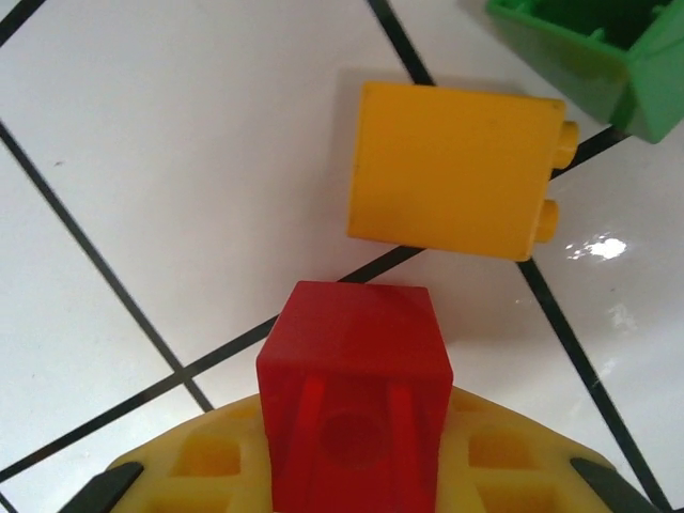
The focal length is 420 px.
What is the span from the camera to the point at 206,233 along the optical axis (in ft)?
0.37

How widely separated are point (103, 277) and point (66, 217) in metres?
0.02

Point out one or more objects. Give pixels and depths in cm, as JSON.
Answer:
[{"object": "red brick", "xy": [356, 374], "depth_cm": 6.5}]

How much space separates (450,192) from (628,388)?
0.07 m

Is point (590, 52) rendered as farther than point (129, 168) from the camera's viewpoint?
No

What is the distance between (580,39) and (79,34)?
11.0 centimetres

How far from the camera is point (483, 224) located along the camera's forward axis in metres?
0.09

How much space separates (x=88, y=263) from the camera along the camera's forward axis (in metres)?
0.12

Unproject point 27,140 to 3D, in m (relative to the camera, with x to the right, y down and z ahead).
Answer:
(-0.085, -0.032, 0.113)

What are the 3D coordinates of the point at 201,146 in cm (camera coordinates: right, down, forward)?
(-3.5, -2.9, 10.5)

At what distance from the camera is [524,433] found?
69 mm

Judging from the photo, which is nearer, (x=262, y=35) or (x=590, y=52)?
(x=590, y=52)

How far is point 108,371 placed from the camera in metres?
0.13

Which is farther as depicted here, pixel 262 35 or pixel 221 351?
pixel 221 351

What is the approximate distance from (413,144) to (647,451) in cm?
10.1

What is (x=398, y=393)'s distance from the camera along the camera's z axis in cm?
6.4

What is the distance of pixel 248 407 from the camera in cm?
8.2

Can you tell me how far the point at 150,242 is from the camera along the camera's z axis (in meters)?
0.12
